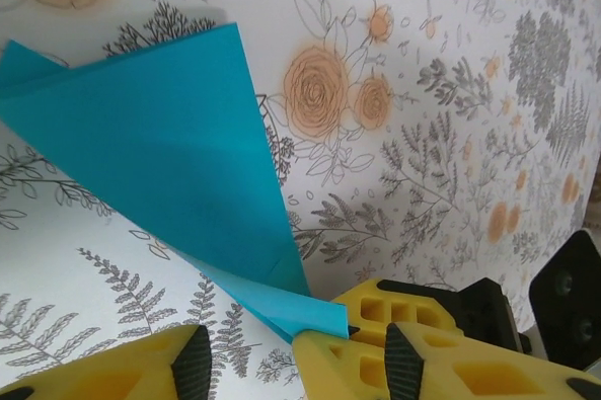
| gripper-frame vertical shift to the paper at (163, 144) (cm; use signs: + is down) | -3.0 |
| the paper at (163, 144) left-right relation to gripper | left |
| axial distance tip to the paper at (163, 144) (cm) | 5.6 |
